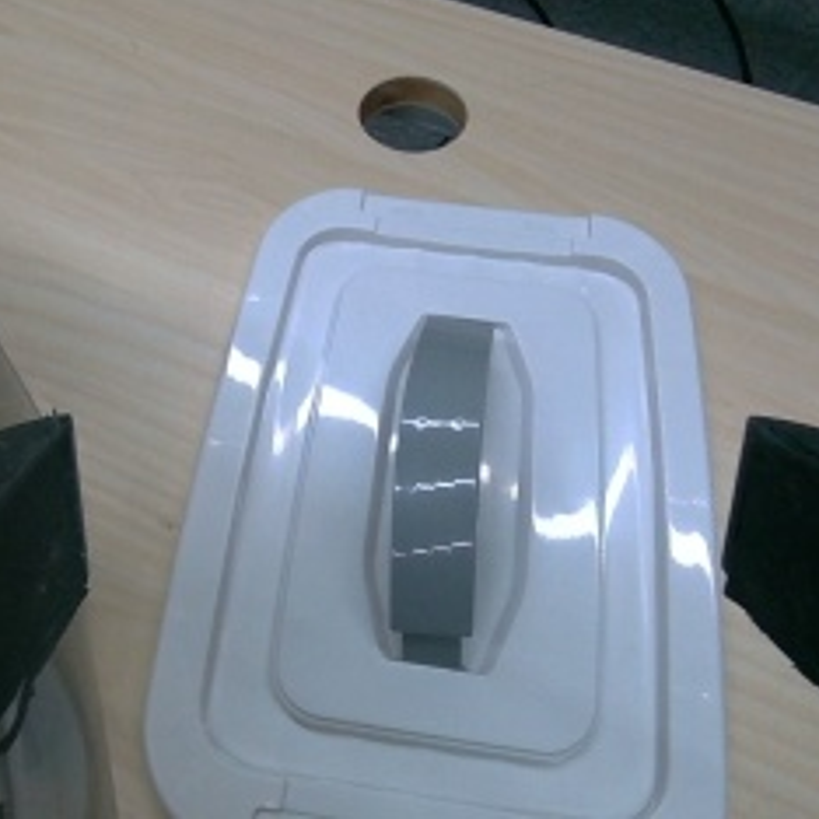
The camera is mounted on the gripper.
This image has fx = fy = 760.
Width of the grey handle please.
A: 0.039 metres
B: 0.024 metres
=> B
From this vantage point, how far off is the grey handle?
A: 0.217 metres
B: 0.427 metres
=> A
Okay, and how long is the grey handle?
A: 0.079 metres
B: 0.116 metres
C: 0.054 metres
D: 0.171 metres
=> B
